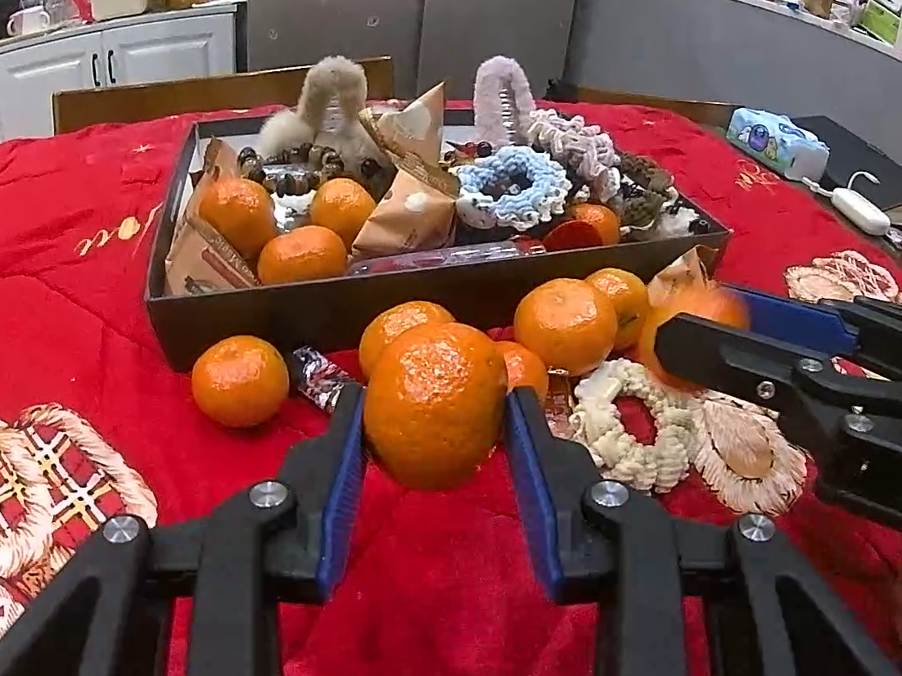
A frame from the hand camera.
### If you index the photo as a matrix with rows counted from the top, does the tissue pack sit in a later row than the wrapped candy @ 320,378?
No.

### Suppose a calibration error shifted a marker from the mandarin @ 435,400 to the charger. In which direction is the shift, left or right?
Right.

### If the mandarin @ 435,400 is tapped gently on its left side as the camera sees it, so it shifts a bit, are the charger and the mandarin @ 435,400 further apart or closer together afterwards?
Closer together.

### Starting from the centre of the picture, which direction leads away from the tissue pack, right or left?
Left.

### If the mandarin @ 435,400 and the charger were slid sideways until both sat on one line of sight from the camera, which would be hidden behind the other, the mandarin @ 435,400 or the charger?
The charger.

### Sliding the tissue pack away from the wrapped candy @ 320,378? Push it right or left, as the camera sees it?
Right.

